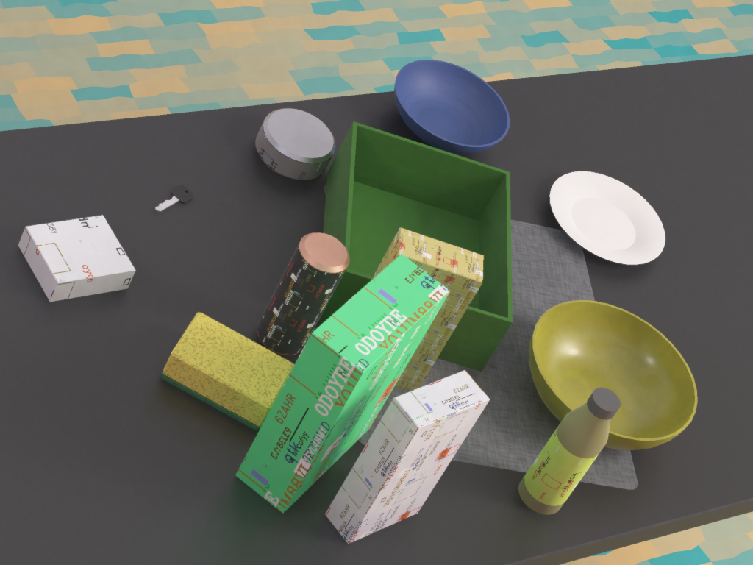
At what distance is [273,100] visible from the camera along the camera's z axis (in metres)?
3.80

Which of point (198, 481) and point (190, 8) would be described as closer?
point (198, 481)

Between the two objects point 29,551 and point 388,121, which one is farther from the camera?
point 388,121

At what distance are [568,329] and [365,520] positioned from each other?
0.41 metres

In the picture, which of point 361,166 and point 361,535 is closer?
point 361,535

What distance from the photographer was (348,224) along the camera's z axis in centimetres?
227.1

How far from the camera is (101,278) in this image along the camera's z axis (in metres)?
2.16

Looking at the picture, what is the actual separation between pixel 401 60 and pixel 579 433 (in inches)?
77.59

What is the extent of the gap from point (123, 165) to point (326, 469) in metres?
0.42

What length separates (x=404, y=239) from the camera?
2143 mm

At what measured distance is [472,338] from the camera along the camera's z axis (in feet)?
7.49

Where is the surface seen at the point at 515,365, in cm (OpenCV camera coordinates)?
(14.9, 8.9, 234.3)

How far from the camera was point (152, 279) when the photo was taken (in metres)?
2.23

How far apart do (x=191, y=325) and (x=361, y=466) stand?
23.8 centimetres

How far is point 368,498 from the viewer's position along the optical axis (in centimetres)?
204.3

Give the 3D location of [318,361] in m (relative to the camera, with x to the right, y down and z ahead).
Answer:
(-0.052, 0.071, 1.961)

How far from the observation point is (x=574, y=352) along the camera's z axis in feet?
7.79
